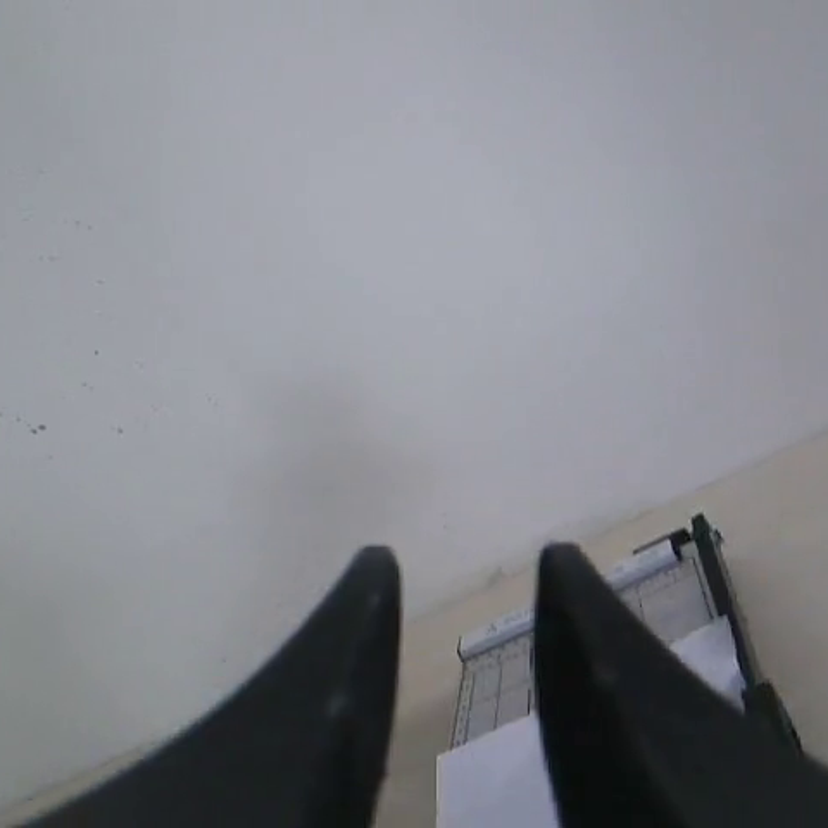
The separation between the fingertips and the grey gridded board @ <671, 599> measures 427 mm.
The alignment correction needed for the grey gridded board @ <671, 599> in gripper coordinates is 125 mm to the right and 234 mm down.
